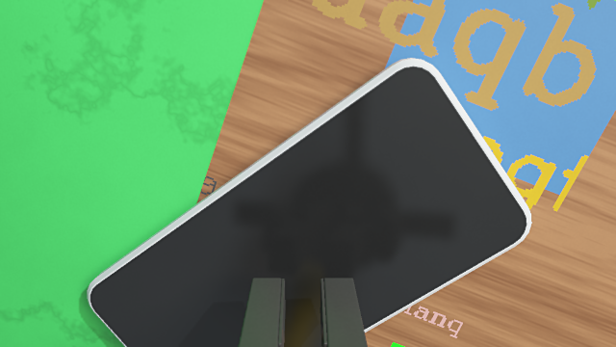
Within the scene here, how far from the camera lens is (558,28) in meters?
0.146

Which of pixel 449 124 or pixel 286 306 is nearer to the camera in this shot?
pixel 449 124

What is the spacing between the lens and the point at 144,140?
0.547 feet

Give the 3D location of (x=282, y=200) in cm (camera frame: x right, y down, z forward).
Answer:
(-0.8, 0.9, 15.9)

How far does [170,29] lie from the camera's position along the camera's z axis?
0.511 feet

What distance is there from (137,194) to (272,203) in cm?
5.0

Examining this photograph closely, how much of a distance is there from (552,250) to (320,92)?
0.309 feet

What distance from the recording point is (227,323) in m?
0.174

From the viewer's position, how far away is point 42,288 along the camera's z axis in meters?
0.187

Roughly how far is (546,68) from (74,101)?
0.500ft

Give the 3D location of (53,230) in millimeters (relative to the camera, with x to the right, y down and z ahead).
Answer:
(-93, 21, 179)

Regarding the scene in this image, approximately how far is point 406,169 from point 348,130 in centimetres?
2.2

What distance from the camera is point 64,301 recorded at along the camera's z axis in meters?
0.188

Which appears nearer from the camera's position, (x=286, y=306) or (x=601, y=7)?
(x=601, y=7)

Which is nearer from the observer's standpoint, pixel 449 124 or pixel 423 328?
pixel 449 124

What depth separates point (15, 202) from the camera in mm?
178

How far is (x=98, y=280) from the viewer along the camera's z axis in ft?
0.572
